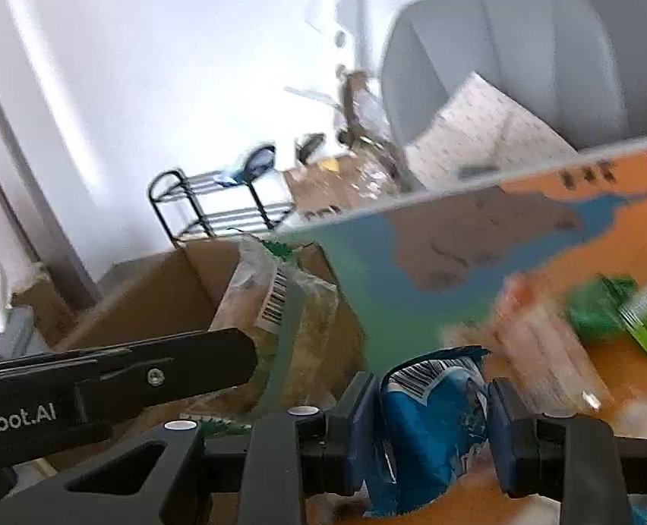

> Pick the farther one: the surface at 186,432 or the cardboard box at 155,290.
the cardboard box at 155,290
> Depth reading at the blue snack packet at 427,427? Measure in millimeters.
approx. 123 millimetres
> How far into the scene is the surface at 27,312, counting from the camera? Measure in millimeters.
approx. 1580 millimetres
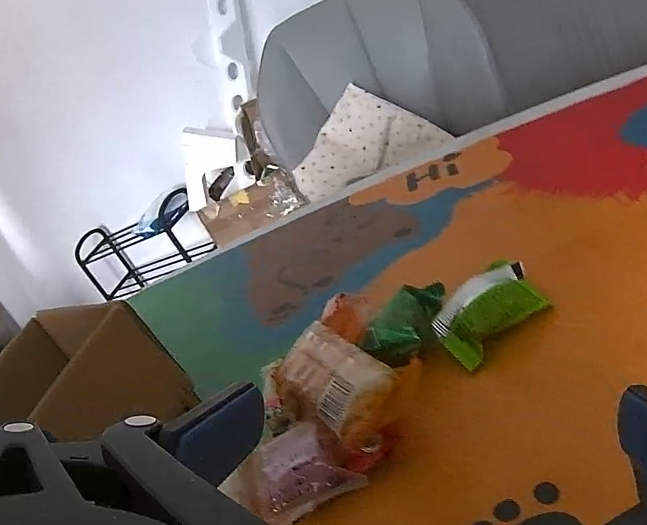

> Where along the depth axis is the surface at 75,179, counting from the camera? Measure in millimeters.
approx. 2355 millimetres
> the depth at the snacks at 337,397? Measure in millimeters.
approx. 253 millimetres
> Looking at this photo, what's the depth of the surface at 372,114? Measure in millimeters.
approx. 1066 millimetres
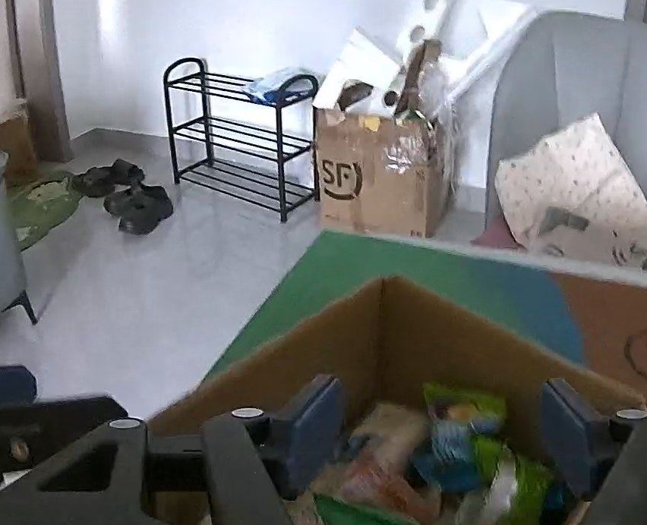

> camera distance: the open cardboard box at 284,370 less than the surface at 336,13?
yes
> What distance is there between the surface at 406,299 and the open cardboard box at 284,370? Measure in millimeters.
approx. 76 millimetres
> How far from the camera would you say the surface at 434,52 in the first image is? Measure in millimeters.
approx. 1091 millimetres
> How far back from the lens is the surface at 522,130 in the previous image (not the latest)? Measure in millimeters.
approx. 492 millimetres
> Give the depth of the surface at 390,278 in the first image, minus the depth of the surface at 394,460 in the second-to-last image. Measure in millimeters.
221 millimetres
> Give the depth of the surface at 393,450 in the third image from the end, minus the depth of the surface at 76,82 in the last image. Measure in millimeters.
-2403 millimetres
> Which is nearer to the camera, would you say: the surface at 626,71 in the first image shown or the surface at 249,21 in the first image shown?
the surface at 626,71 in the first image shown
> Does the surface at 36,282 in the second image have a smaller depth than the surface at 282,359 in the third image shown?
no
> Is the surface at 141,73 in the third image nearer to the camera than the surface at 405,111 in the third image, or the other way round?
the surface at 405,111 in the third image
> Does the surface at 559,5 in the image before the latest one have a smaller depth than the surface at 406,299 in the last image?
no
